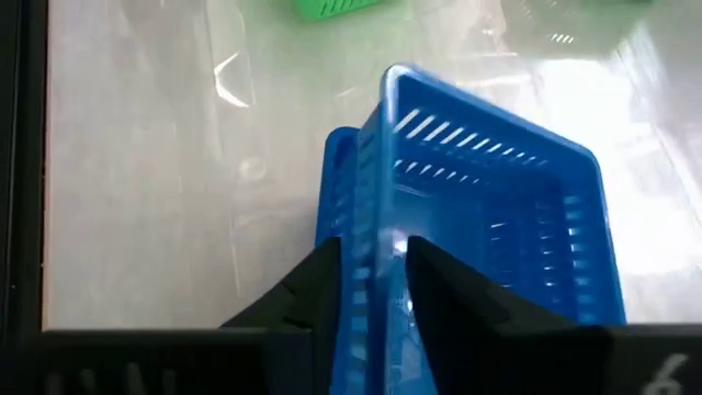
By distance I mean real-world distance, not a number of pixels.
Find the distance between the spot at column 139, row 207 and the spot at column 45, row 116. Answer: about 6.7 centimeters
Find the distance between the spot at column 325, row 348 and the spot at column 494, row 244. Answer: about 14.4 centimeters
Find the distance between the spot at column 268, row 74 and the spot at column 326, row 70. Answer: about 3.5 centimeters
From the camera, how far is the spot at column 45, row 116? Answer: about 17.5 centimeters
Depth estimate for the spot at column 326, row 70, please. Answer: about 21.7 centimeters
